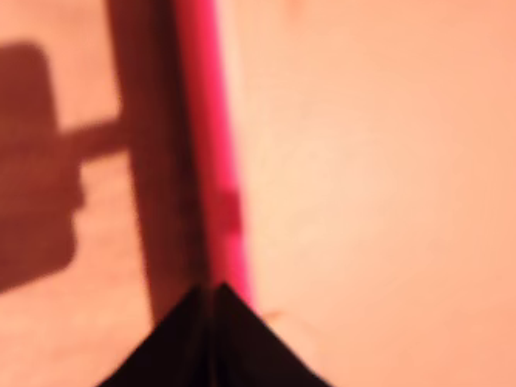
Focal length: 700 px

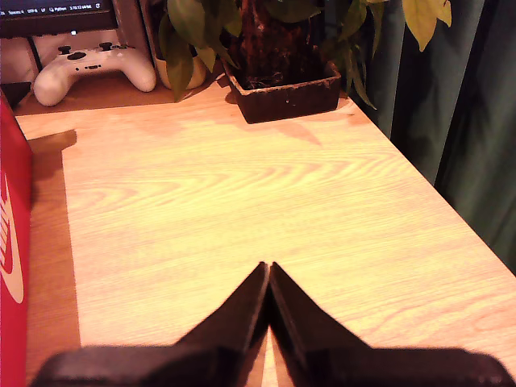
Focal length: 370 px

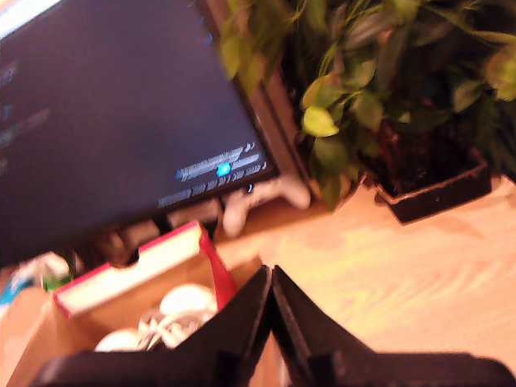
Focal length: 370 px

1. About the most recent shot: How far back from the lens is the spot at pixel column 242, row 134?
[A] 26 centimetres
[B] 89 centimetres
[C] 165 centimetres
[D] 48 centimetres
[D]
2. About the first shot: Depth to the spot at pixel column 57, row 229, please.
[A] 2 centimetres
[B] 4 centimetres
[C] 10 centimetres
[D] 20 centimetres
[D]
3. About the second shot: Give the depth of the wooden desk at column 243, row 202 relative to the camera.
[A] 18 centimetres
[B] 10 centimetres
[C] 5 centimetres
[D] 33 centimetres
[D]
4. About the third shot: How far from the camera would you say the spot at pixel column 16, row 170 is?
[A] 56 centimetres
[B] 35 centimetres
[A]
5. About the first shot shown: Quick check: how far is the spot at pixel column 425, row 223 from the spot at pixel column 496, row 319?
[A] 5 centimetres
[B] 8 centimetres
[A]
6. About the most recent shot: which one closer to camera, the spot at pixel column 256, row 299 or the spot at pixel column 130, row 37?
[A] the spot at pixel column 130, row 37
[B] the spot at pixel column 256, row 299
[B]
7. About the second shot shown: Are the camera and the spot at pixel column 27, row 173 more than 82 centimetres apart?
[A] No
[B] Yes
[A]
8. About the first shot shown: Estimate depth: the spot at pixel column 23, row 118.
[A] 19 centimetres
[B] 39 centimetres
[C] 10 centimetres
[A]
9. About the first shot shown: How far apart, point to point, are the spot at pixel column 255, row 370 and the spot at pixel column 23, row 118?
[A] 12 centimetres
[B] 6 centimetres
[A]
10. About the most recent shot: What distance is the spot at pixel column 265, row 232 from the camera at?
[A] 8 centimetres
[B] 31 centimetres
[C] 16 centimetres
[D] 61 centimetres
[D]
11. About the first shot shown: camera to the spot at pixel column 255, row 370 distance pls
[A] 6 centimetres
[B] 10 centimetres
[B]
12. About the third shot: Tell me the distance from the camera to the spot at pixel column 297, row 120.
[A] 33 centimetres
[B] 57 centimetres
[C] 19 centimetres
[B]
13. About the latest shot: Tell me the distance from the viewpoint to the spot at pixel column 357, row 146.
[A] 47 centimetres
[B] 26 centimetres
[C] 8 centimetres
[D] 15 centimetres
[A]
